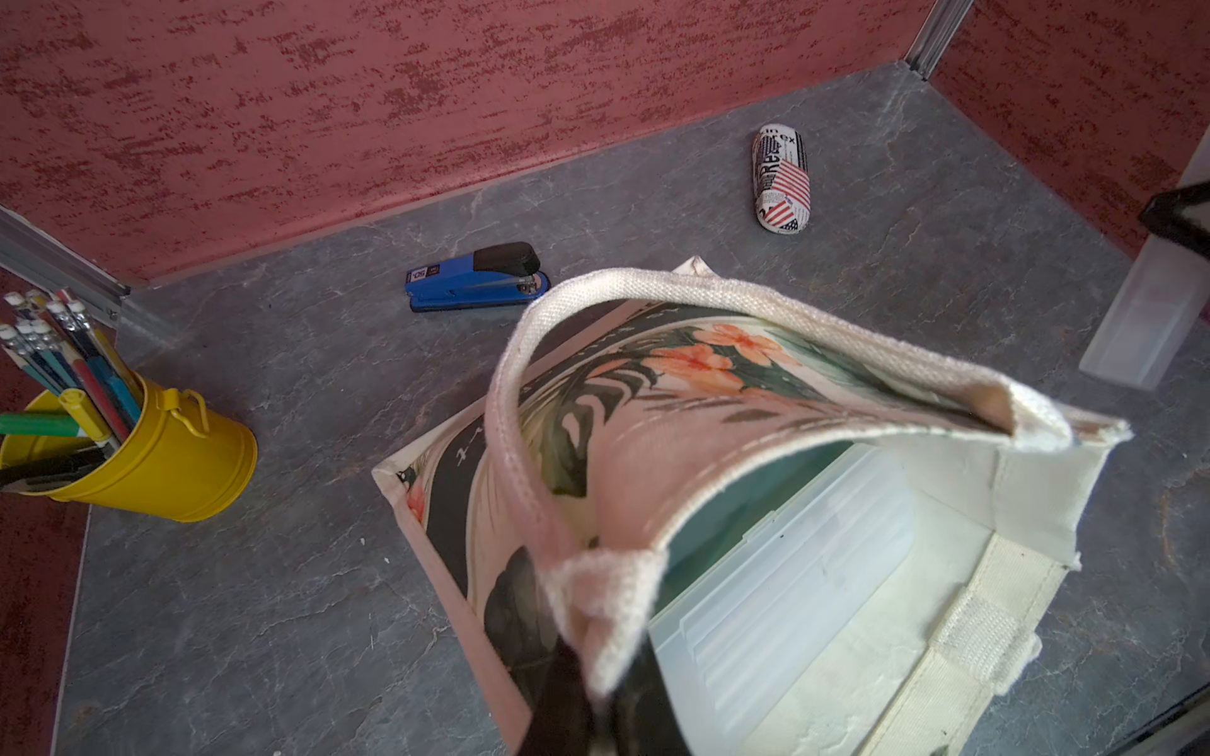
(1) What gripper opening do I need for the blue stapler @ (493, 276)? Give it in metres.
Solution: about 0.058 metres
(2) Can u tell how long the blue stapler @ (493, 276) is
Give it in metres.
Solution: about 0.144 metres
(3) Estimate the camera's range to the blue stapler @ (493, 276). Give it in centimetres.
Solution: about 45.2 centimetres
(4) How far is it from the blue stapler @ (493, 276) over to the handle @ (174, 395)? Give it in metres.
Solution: about 0.275 metres
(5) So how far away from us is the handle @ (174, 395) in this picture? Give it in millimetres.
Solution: about 332 millimetres
